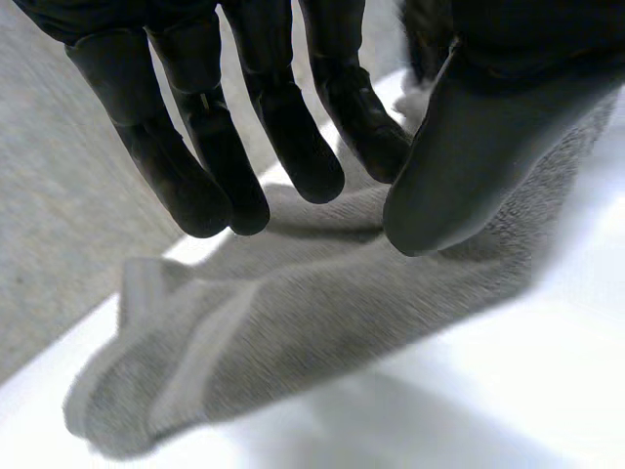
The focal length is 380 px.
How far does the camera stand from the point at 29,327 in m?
0.546

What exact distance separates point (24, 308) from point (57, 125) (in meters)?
0.268

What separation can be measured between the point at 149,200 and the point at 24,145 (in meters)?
0.182

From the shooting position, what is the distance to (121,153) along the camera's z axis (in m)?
0.611

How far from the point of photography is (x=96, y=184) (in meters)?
0.590

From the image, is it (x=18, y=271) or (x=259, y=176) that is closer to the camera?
(x=18, y=271)

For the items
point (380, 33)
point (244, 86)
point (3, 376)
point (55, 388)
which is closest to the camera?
point (55, 388)

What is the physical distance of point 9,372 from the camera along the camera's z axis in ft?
1.746

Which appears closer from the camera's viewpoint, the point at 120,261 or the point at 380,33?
the point at 120,261

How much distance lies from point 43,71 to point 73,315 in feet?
1.175

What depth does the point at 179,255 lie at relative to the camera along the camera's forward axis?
609 millimetres

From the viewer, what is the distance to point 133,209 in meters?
0.623

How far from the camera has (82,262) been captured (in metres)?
0.582

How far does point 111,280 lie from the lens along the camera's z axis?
0.608 m

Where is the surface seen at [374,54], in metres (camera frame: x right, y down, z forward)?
(0.149, -0.447, 0.929)

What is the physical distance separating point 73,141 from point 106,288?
23.0 cm

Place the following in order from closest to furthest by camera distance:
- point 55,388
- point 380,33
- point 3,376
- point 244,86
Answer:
1. point 55,388
2. point 3,376
3. point 244,86
4. point 380,33

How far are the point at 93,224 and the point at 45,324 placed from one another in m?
0.161

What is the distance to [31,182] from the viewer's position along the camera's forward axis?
0.541 m

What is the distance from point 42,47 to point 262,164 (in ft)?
1.253

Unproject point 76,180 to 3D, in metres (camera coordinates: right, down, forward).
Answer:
(-0.357, -0.087, 0.574)

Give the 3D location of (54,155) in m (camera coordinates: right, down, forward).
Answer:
(-0.380, -0.120, 0.556)

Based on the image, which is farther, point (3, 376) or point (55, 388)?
point (3, 376)
